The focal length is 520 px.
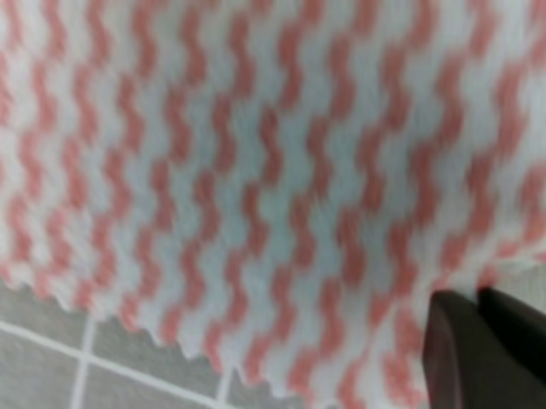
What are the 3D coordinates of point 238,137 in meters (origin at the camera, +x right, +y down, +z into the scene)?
(-0.007, -0.024, 0.151)

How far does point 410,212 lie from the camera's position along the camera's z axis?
0.472 ft

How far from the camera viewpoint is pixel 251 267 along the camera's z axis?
0.155 meters

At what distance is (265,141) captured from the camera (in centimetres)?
15.0

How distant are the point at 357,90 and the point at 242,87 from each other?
0.107ft

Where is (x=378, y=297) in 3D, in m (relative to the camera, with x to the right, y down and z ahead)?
(0.032, 0.022, 0.146)

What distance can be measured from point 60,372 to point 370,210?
12.3 cm

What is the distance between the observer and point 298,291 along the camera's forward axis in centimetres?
15.3

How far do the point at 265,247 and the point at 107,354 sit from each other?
0.071 meters

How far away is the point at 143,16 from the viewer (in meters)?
0.149

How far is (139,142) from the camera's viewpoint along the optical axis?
157 millimetres

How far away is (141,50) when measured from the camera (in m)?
0.151

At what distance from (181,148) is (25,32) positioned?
5.8 centimetres

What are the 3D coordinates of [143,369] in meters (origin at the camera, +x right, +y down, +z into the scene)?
(-0.041, 0.051, 0.176)

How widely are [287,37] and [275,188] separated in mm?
42

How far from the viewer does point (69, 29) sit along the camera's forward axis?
0.502ft

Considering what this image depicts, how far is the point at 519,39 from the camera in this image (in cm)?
13.4

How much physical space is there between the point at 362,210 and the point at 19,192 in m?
0.109
